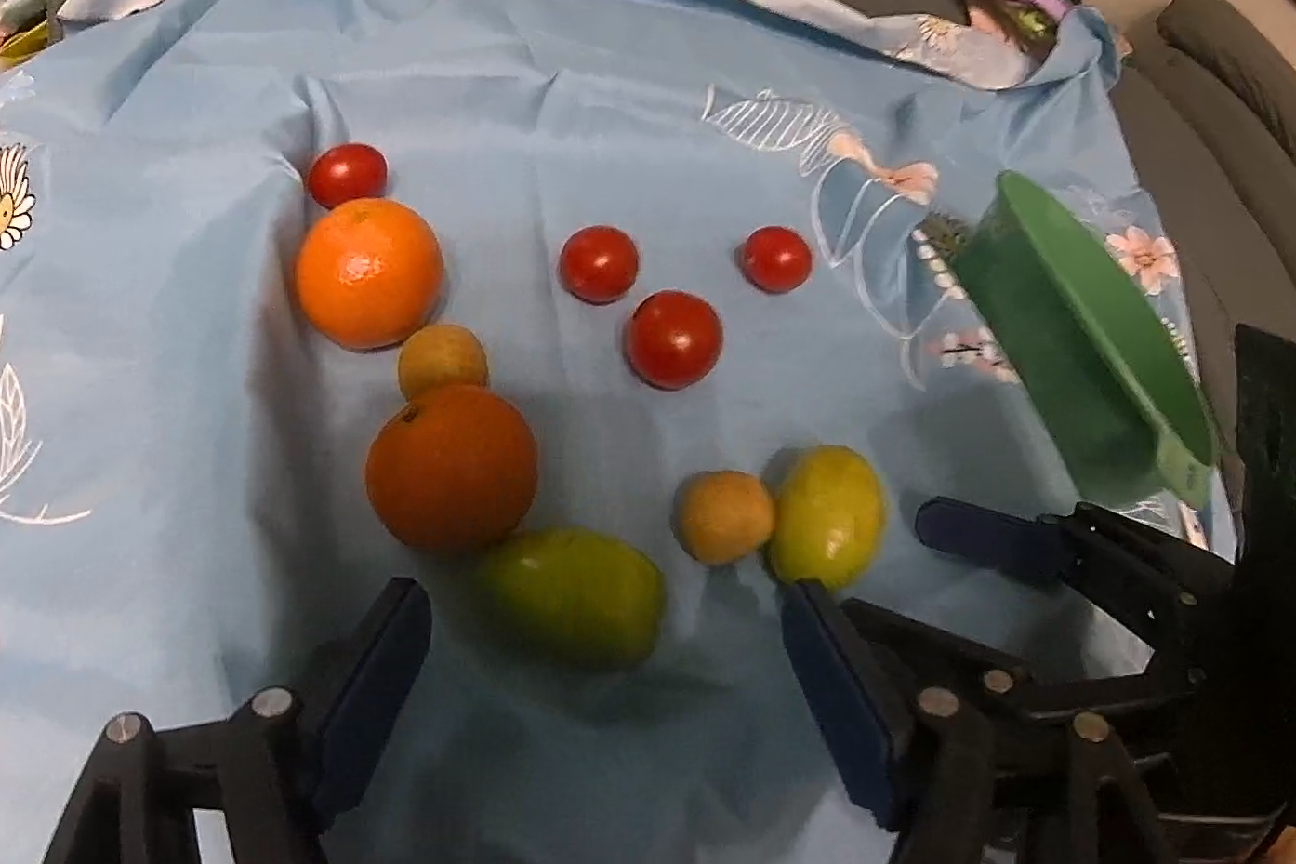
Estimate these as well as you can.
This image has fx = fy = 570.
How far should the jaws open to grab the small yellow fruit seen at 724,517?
27 millimetres
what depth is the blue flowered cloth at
249 millimetres
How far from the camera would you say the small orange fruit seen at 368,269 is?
140 millimetres
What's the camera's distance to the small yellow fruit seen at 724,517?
148 millimetres
